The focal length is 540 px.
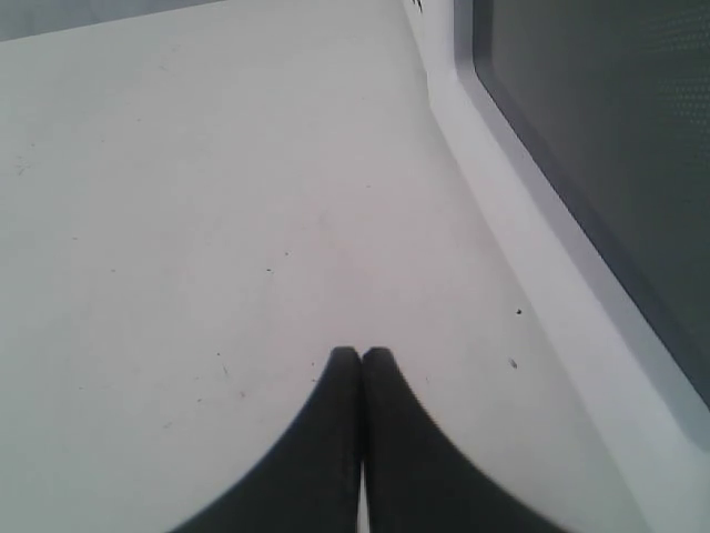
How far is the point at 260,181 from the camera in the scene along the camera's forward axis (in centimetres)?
39.6

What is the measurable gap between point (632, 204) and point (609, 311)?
0.130ft

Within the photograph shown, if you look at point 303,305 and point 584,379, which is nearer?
point 584,379

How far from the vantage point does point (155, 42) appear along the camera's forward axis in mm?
577

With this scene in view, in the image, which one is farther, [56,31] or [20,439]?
[56,31]

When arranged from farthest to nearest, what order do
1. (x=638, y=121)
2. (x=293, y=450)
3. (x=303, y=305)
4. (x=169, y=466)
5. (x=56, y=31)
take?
(x=56, y=31), (x=303, y=305), (x=169, y=466), (x=638, y=121), (x=293, y=450)

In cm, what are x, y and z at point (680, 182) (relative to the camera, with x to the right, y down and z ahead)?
(10.3, -1.9, 17.4)

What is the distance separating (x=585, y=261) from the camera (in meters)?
0.220

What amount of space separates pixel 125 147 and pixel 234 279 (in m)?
0.192

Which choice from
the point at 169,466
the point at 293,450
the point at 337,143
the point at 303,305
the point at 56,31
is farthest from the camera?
the point at 56,31

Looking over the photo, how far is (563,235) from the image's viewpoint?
0.233 meters

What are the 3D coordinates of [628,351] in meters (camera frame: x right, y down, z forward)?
(0.095, 0.038, 0.190)

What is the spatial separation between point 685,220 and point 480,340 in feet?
0.397

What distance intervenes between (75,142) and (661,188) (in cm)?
43.8

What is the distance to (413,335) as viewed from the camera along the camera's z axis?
0.279 m

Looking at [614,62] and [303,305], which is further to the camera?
[303,305]

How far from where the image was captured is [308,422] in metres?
0.085

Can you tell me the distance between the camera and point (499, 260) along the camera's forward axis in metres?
0.310

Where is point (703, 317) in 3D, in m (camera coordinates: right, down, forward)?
(0.106, 0.023, 0.167)

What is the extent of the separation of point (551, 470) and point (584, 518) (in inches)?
0.76

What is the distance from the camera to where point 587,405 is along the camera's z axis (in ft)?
0.754

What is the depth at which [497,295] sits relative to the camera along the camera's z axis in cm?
29.2

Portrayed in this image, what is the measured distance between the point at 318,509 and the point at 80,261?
0.341 m
